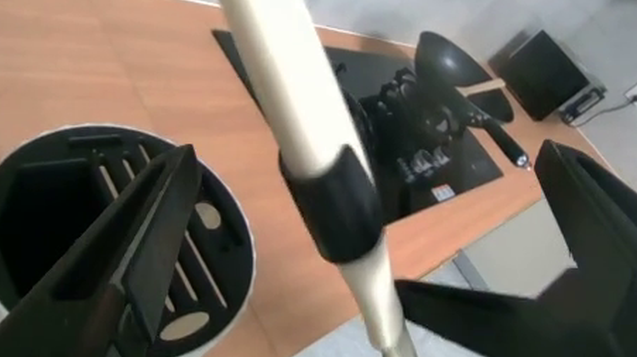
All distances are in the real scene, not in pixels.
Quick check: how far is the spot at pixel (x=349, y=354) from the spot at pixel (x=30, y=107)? 1.37 m
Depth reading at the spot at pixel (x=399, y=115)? 0.91 m
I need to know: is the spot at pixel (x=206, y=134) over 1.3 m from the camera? no
